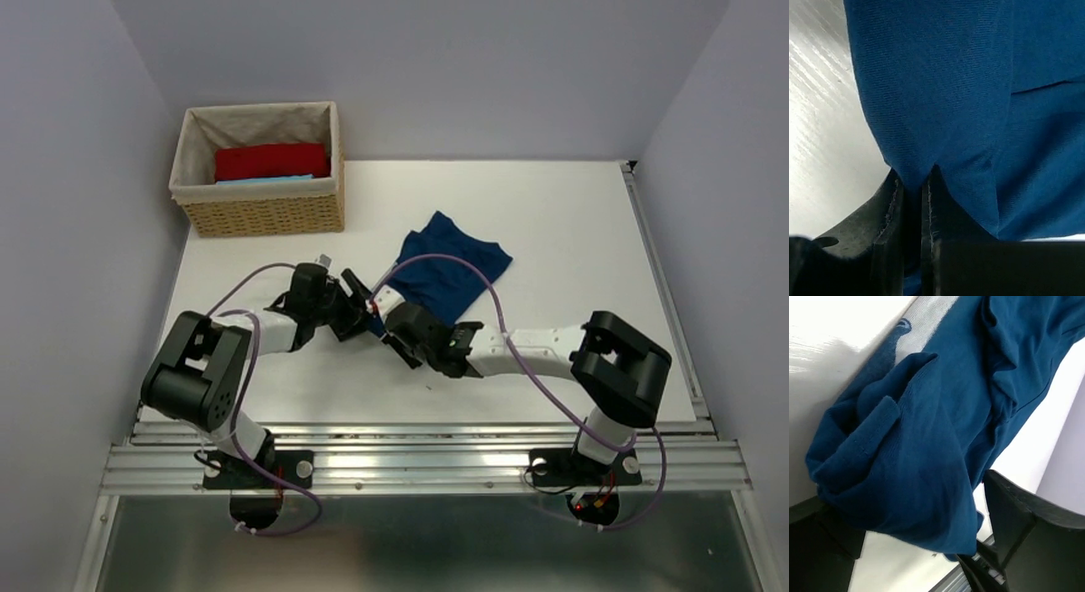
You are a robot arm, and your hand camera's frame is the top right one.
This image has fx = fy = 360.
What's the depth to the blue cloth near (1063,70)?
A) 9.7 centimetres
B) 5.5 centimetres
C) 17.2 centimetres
C)
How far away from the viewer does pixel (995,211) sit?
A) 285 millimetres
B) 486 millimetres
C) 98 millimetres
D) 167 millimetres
D)
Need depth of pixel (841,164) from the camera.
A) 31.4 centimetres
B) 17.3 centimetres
B)
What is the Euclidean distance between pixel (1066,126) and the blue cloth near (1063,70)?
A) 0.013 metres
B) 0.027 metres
B)
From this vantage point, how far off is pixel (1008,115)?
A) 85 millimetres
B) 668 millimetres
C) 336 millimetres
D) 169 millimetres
D)
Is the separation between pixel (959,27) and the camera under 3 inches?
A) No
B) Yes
A)
